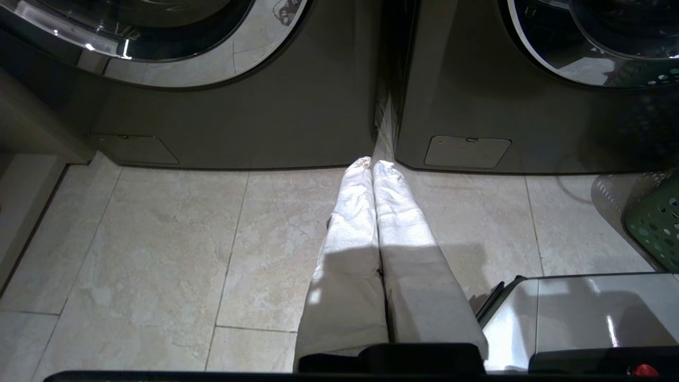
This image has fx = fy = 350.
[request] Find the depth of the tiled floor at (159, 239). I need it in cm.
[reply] 82.2 cm.
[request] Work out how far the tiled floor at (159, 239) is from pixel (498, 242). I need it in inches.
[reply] 31.0 in.
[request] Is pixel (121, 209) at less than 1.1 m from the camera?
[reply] Yes.
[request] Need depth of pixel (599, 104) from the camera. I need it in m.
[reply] 0.600 m.
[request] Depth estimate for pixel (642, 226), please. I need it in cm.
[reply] 70.8 cm.
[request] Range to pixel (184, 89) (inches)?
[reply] 24.3 in.
